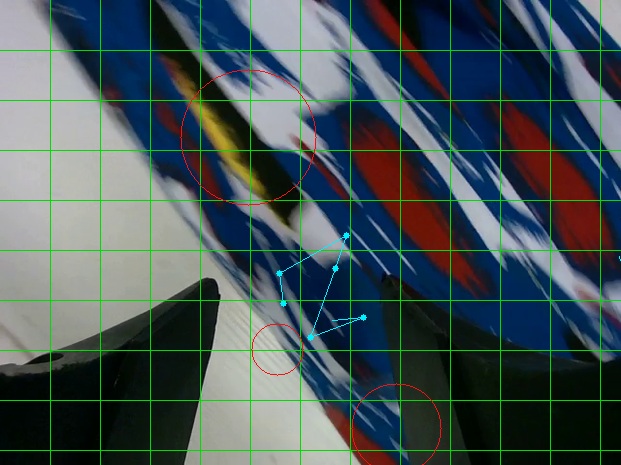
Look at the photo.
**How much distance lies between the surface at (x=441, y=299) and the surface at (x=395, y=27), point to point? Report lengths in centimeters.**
15.3 cm

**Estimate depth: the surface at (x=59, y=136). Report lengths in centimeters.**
Approximately 23.7 cm.

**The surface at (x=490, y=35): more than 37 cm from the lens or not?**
No.

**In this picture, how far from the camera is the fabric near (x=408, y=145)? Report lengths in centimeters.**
21.2 cm.

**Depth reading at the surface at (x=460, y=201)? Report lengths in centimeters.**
That's 21.4 cm.

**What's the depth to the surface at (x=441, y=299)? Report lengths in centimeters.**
22.3 cm.

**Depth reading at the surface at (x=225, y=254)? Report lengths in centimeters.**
23.6 cm, roughly.

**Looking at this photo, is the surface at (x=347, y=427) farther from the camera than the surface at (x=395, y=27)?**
Yes.

